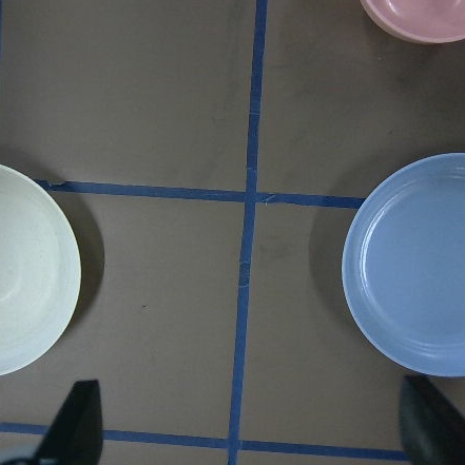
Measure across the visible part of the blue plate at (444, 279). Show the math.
True span ≈ 19.9 cm
Edges: (444, 155), (444, 375)
Apparent span = 375 - 155 = 220 px
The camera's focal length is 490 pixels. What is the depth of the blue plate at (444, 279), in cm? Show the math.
Distance from the camera = focal length · true span / apparent span = 490 · 19.9 / 220 = 44.3 cm
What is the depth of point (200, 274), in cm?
46.6
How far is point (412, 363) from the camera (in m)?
0.45
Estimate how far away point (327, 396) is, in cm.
47.0
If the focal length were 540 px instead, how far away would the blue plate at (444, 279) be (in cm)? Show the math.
Distance from the camera = focal length · true span / apparent span = 540 · 19.9 / 220 = 48.8 cm
